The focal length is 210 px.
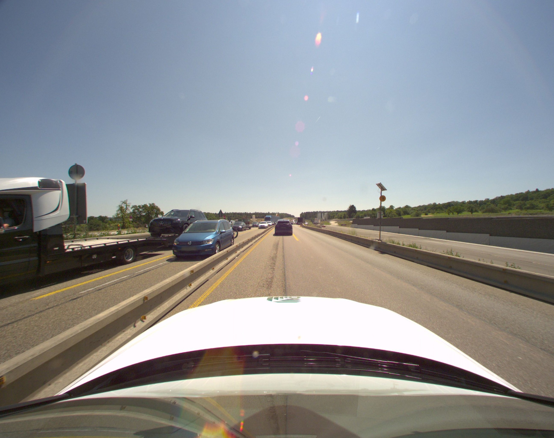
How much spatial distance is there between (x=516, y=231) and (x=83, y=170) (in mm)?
53595

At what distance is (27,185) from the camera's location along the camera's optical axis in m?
4.85

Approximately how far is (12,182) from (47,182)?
1.47 metres

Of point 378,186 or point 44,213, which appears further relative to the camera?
point 378,186

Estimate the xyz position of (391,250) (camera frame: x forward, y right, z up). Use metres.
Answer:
(9.68, 5.16, -1.50)

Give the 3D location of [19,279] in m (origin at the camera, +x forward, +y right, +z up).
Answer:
(4.60, -5.80, -1.36)

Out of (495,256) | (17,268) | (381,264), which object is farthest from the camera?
(495,256)

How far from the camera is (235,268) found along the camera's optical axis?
659 cm

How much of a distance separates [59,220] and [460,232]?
192 ft

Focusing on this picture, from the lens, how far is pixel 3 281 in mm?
4306

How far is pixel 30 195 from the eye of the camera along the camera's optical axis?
4.79 metres

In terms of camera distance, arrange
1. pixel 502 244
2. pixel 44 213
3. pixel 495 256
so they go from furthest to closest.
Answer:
pixel 502 244
pixel 495 256
pixel 44 213

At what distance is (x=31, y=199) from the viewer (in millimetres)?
4881

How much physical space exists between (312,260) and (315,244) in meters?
5.20

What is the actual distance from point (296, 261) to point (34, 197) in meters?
7.24

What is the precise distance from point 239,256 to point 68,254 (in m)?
5.16

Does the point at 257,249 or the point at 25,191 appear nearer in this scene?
the point at 25,191

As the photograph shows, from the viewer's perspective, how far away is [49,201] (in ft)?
16.9

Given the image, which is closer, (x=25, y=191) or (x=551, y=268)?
(x=25, y=191)

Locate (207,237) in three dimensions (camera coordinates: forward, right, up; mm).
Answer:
(9037, -3193, -862)

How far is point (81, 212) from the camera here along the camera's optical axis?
5.85 meters

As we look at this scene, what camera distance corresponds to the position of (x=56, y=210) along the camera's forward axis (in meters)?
5.29

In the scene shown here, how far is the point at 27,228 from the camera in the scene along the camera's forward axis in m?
4.36
